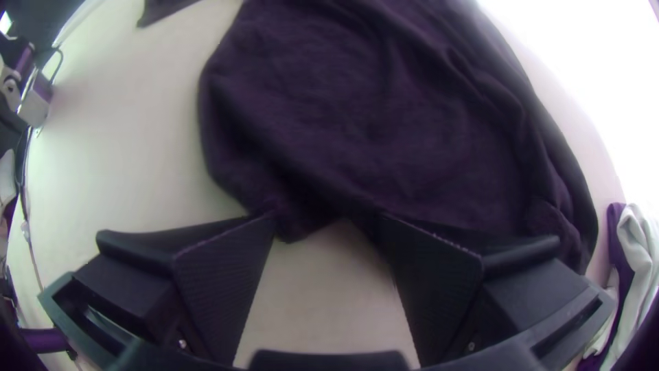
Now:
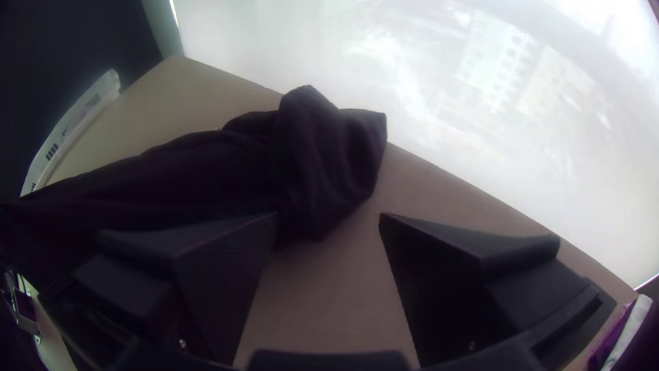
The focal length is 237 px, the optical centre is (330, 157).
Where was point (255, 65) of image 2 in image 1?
out of view
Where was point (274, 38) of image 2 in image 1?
out of view
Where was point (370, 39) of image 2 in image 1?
out of view
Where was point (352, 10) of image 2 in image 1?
out of view
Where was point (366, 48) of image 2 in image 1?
out of view
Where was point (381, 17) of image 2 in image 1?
out of view
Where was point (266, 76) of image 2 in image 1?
out of view
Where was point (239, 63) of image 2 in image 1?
out of view
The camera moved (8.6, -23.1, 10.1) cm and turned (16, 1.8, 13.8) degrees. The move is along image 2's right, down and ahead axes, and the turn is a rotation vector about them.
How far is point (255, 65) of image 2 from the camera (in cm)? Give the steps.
In image 1: out of view, so can't triangulate
Depth by eye ≈ 53.5 cm
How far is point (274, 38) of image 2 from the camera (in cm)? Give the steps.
In image 1: out of view, so can't triangulate
Depth by eye ≈ 44.6 cm
